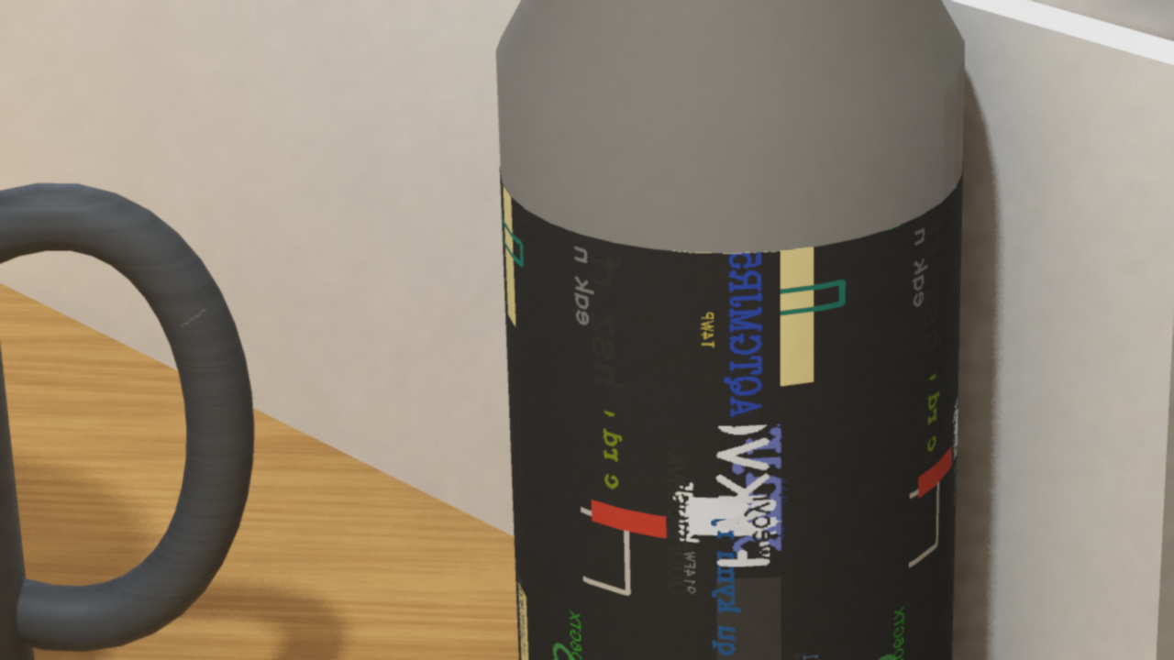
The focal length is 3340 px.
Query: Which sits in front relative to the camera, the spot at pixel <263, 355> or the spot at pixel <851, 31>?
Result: the spot at pixel <851, 31>
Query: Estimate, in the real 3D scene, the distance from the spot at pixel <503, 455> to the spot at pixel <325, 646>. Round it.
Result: 0.05 m
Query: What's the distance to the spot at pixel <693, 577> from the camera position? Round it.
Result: 0.45 m
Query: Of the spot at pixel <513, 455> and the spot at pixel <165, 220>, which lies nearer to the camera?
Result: the spot at pixel <513, 455>
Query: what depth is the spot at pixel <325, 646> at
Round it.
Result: 0.54 m
